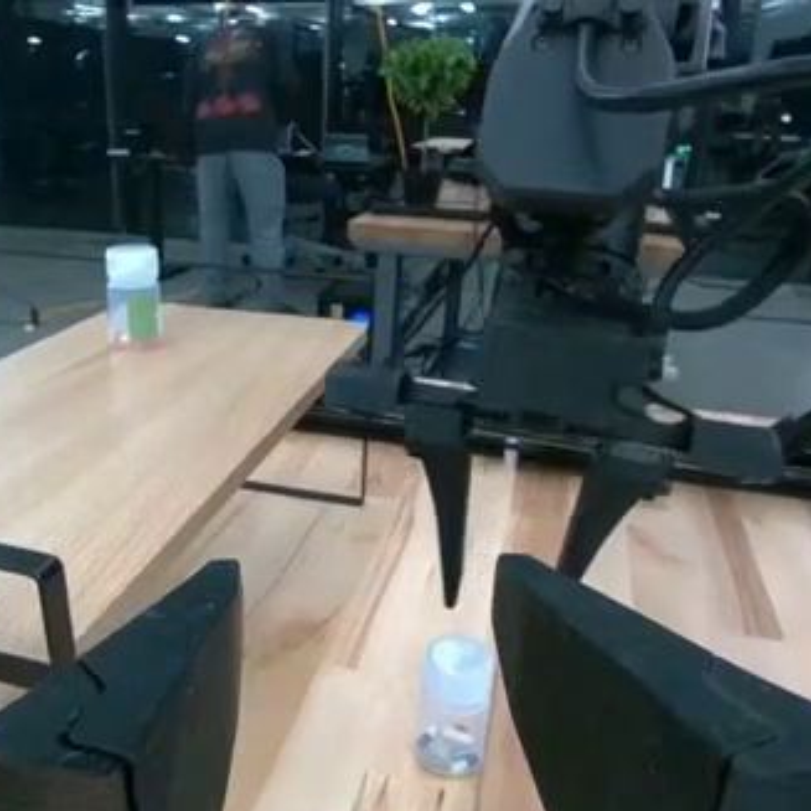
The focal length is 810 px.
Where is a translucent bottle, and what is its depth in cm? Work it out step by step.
Location: (127, 259)
Edge pixels: (131, 245), (135, 342)
Size in the image = √((135 − 131)² + (342 − 245)²) = 97 px
Real size ≈ 6.0 cm
Depth = focal length × real size ÷ size in the image = 810 × 6.0 ÷ 97 = 50.1 cm
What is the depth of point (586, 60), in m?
0.25
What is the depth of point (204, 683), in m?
0.08
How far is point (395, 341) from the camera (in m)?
2.30
